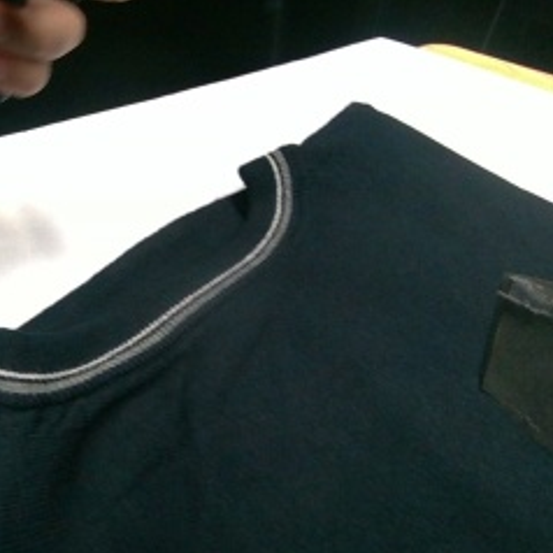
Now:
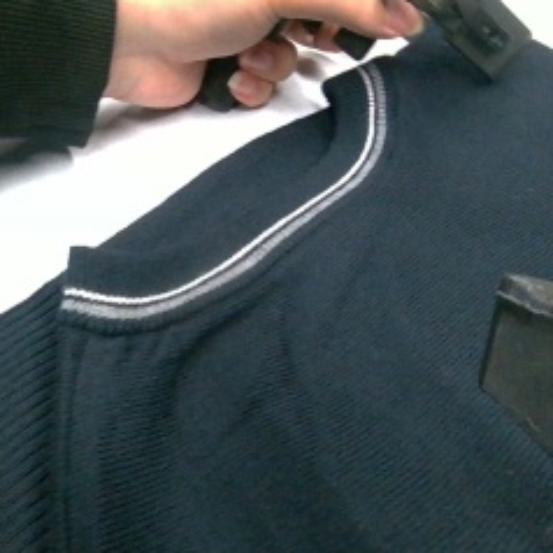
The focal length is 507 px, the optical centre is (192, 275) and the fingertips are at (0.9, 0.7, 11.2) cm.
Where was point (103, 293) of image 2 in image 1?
[17, 371]
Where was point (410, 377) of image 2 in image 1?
[290, 439]
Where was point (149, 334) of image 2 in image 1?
[58, 407]
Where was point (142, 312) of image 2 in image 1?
[52, 387]
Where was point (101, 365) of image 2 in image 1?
[9, 437]
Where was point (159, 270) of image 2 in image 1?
[71, 348]
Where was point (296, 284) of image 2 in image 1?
[197, 356]
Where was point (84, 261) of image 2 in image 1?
[2, 342]
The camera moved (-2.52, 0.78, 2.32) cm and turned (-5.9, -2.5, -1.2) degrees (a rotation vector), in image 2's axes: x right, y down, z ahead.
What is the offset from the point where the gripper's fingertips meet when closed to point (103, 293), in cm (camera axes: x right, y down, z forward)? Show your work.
Same point in image 1: (17, 371)
Lens distortion: small
With the camera's turn undone = (17, 371) rotated by (5.9, 2.5, 1.2) degrees = (42, 313)
Parallax in x = 42 − 103 = -61 px
Pixels from centre = 42 − 192 = -150 px
Depth = (focal length × move right − pixels from centre × move ahead) / parallax = (507 × (-2.52) − (-150) × 2.32) / (-61) = (-1277.64 − (-348)) / (-61) = -929.64 / (-61) = 15.2 cm
Right of the camera = (x − centre x) × depth / focal length = (103 − 192) × 15.2 / 507 = -2.7 cm
Down from the camera = (y − centre y) × depth / focal length = (293 − 275) × 15.2 / 507 = 0.5 cm
Offset = (right, down, depth) − fingertips = (-2.7, 0.5, 15.2) − (0.9, 0.7, 11.2) = (-3.6, -0.2, 4.0) cm
Is that point where the fingertips would close? no
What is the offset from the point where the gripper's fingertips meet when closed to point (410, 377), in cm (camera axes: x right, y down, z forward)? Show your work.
Same point in image 1: (290, 439)
Lens distortion: small
With the camera's turn undone = (290, 439) rotated by (5.9, 2.5, 1.2) degrees = (307, 386)
Parallax in x = 307 − 410 = -103 px
Pixels from centre = 307 − 192 = 115 px
Depth = (focal length × move right − pixels from centre × move ahead) / parallax = (507 × (-2.52) − 115 × 2.32) / (-103) = (-1277.64 − 266.8) / (-103) = -1544.44 / (-103) = 15.0 cm
Right of the camera = (x − centre x) × depth / focal length = (410 − 192) × 15.0 / 507 = 6.4 cm
Down from the camera = (y − centre y) × depth / focal length = (377 − 275) × 15.0 / 507 = 3.0 cm
Offset = (right, down, depth) − fingertips = (6.4, 3.0, 15.0) − (0.9, 0.7, 11.2) = (5.5, 2.3, 3.8) cm
Is that point where the fingertips would close? no
